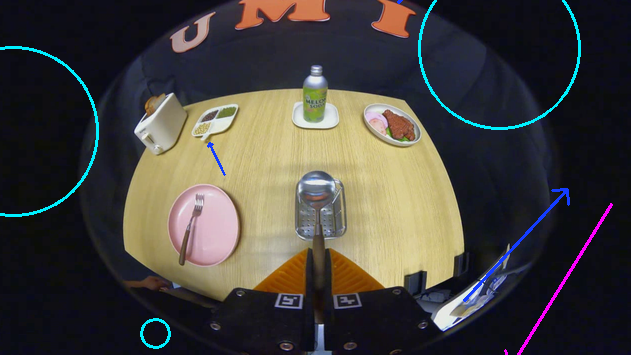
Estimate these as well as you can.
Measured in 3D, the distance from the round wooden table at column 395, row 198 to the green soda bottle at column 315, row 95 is 337 mm.
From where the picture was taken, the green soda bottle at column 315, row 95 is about 356 mm away.
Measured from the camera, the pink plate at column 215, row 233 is 289 mm away.
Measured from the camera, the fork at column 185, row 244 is 249 mm away.
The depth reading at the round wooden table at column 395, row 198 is 344 mm.
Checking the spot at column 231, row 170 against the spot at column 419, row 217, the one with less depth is the spot at column 419, row 217.
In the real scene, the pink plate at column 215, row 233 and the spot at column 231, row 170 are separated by 176 mm, point to point.
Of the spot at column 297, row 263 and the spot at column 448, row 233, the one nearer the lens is the spot at column 297, row 263.
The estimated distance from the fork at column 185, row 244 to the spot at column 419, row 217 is 546 mm.
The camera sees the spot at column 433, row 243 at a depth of 285 mm.
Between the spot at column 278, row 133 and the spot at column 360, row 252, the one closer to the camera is the spot at column 360, row 252.
